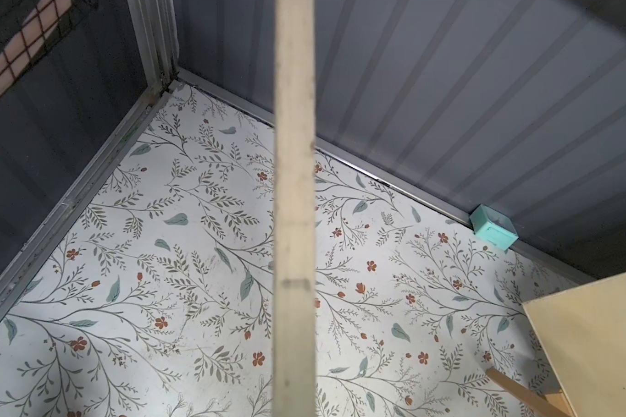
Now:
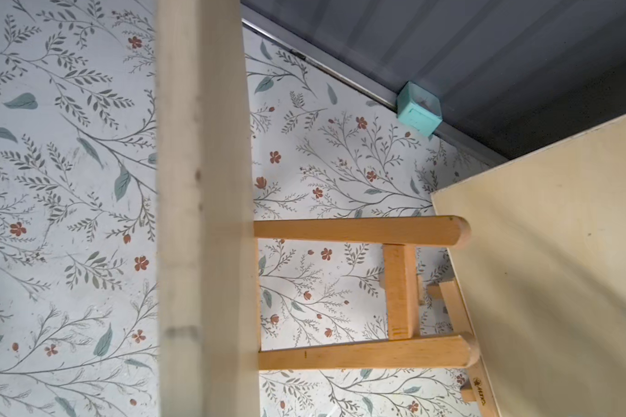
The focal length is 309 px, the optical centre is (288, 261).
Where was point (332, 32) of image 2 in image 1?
[415, 168]
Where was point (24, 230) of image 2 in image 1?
[165, 324]
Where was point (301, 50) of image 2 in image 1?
[386, 180]
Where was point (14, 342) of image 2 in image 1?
out of view
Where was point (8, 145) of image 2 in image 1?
[163, 252]
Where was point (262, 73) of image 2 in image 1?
[358, 198]
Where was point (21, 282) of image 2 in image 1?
[158, 372]
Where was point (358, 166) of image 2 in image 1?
[444, 275]
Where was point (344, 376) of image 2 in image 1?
out of view
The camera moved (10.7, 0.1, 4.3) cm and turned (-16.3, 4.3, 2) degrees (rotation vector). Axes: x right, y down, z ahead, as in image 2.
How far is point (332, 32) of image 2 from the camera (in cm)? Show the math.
In image 1: (415, 168)
Lens distortion: small, but non-square pixels can throw off triangulation
Depth by eye: about 43.2 cm
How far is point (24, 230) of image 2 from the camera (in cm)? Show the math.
In image 1: (165, 324)
Lens distortion: small
With the camera's turn undone = (165, 324) rotated by (16.3, -4.3, -2) degrees = (141, 240)
Parallax in x = 141 - 24 = 117 px
Pixels from centre = 141 - 288 = -147 px
Depth = (focal length * move right - pixels from centre * move ahead) / parallax = (309 * 10.7 - (-147) * 4.3) / 117 = (3306.3 - (-632.1)) / 117 = 3938.4 / 117 = 33.7 cm
